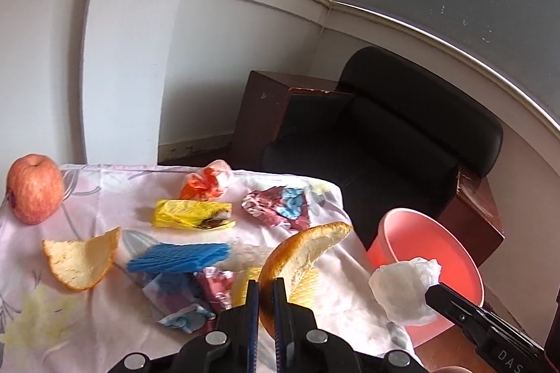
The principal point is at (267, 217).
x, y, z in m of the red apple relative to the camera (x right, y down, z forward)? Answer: -0.250, -0.028, 0.218
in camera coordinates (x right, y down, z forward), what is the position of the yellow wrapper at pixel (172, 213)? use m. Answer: -0.107, -0.008, 0.289
